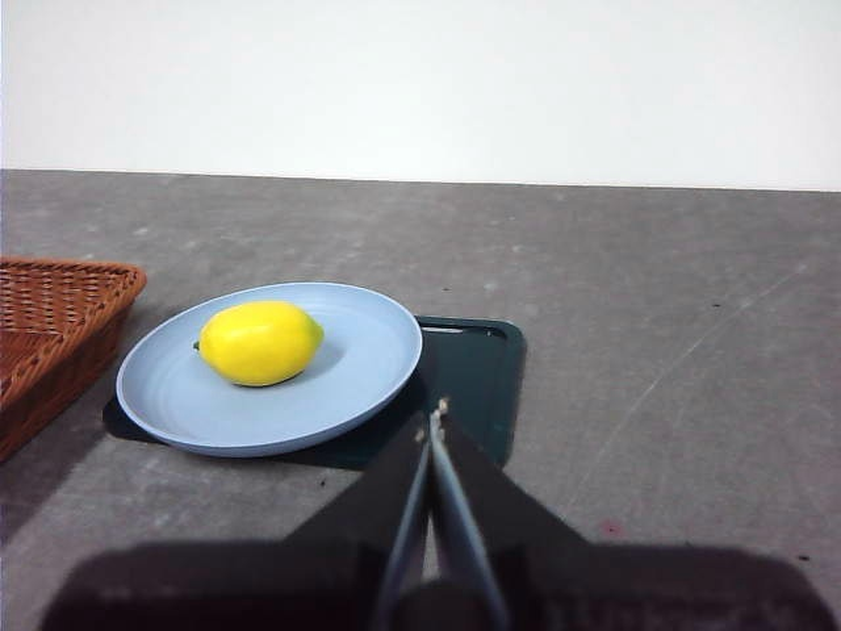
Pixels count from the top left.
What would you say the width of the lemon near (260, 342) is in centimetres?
7.6 cm
